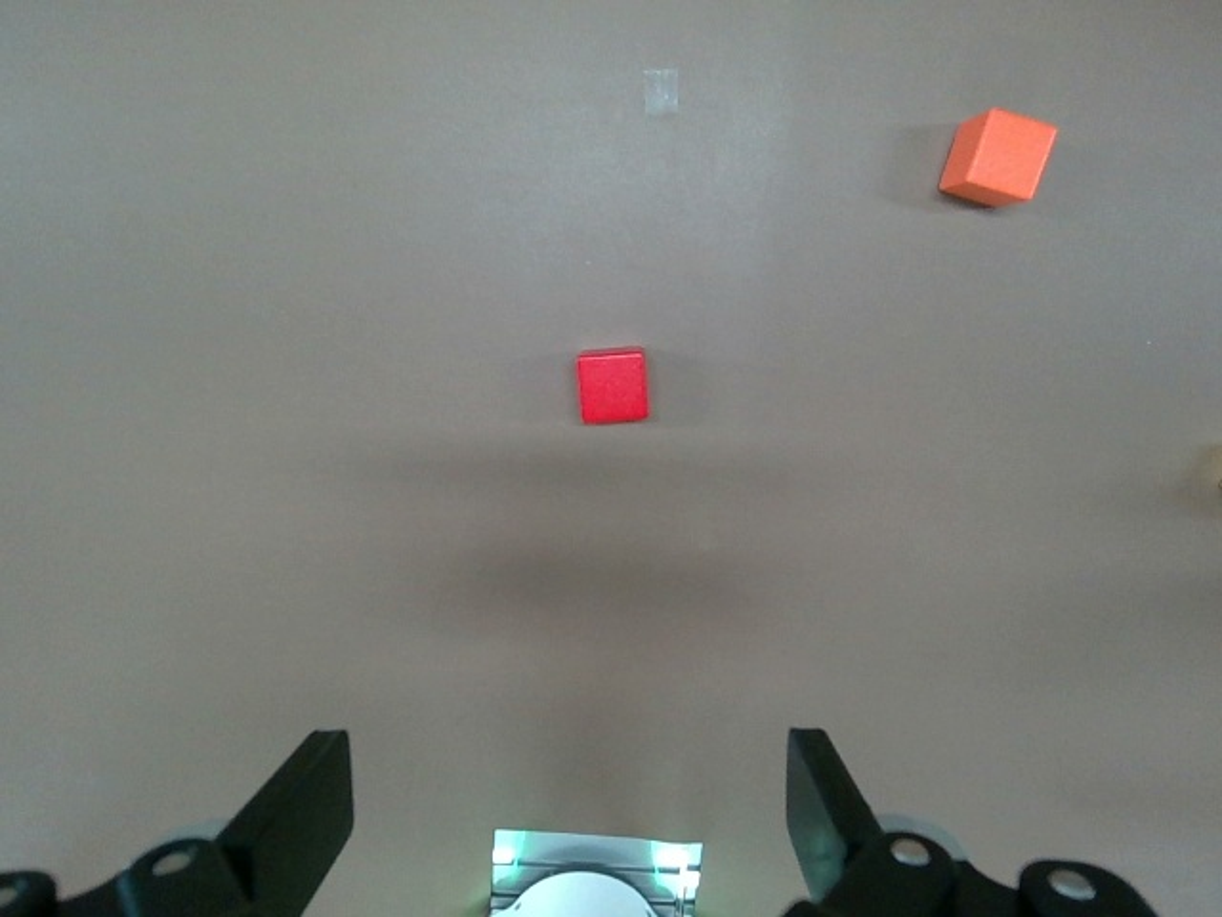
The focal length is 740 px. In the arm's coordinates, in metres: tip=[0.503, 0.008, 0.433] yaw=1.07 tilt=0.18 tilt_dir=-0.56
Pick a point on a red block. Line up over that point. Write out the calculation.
Red block: at (613, 386)
Spot straight below the gripper: (607, 406)
Gap right in the image: about 0.004 m
Gap up in the image: about 0.015 m
Image right, in the arm's axes = (cos(yaw), sin(yaw)) = (cos(1.07), sin(1.07)) = (0.480, 0.877)
Image up, in the arm's axes = (-sin(yaw), cos(yaw)) = (-0.877, 0.480)
Move = gap right * image right + gap up * image up = 0.004 * (0.480, 0.877) + 0.015 * (-0.877, 0.480) = (-0.011, 0.011) m
Goal = tip + move = (0.503, 0.008) + (-0.011, 0.011) = (0.492, 0.019) m
Length of the move = sqrt((-0.011)^2 + 0.011^2) = 0.016 m
Lined up before the move (within 0.02 m)? 0.016 < 0.02, so yes
